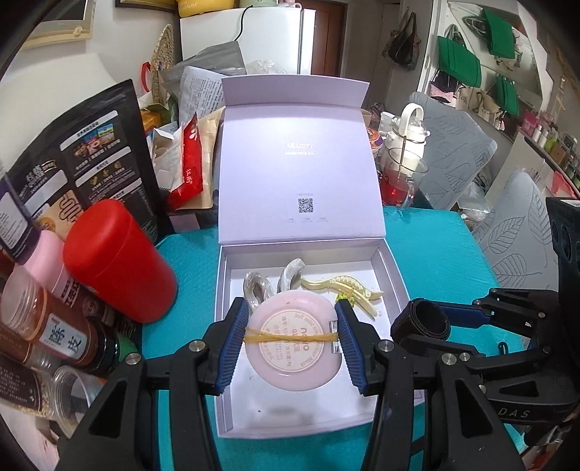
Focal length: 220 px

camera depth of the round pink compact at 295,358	0.100 meters
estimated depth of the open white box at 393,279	0.269 meters
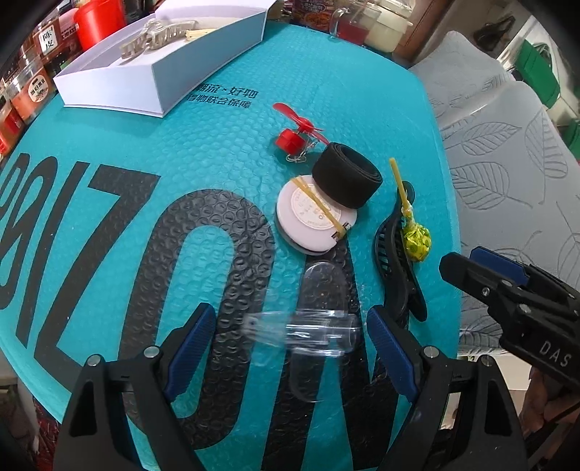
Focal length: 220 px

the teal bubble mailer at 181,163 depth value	0.143 meters
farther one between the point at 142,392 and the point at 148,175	the point at 148,175
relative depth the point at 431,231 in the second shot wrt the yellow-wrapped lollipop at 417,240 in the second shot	0.032 meters
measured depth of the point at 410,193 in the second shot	0.154 meters
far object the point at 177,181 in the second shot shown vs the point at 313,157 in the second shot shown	the point at 313,157 in the second shot shown
